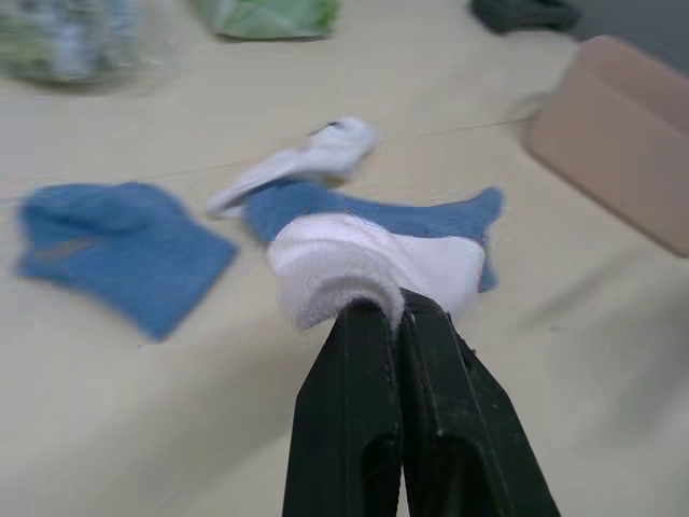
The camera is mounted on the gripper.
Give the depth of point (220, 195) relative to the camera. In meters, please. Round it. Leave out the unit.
0.29
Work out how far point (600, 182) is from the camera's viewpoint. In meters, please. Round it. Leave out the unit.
0.44
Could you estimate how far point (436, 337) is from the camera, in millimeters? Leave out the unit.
71
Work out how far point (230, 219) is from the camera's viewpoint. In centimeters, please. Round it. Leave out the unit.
29
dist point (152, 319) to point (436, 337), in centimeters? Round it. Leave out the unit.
20
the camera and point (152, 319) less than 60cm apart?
yes
